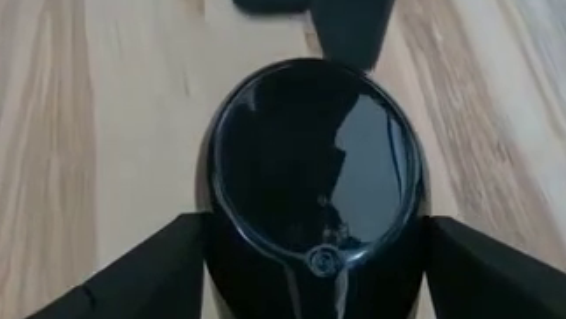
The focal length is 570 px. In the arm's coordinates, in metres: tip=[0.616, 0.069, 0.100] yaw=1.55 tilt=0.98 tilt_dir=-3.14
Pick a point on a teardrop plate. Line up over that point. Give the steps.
Teardrop plate: pixel (312, 202)
Spot straight below the gripper: (317, 235)
Offset right in the picture ≈ -0.001 m
Offset up in the picture ≈ 0.000 m
Picture right, in the arm's axes = (cos(yaw), sin(yaw)) = (cos(1.55), sin(1.55)) = (0.021, 1.000)
Picture up, in the arm's axes = (-sin(yaw), cos(yaw)) = (-1.000, 0.021)
Move = offset right × picture right + offset up × picture up = -0.001 × (0.021, 1.000) + 0.000 × (-1.000, 0.021) = (0.000, -0.001) m
Target = tip + move = (0.616, 0.069) + (0.000, -0.001) = (0.616, 0.068) m
Distance to move = √(0.000² + (-0.001)²) = 0.001 m
Lined up to begin with (within 0.02 m)? 0.001 < 0.02, so yes
